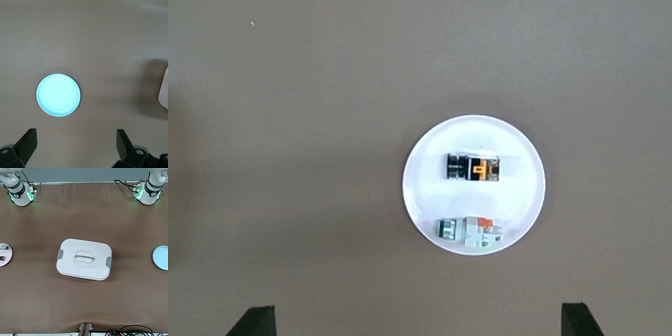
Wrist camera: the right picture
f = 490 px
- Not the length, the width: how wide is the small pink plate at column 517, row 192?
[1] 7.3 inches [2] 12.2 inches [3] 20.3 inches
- 1
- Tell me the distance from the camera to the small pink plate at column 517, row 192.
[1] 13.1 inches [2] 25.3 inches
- 2
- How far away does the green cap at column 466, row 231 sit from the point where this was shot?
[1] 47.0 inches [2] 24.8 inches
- 2
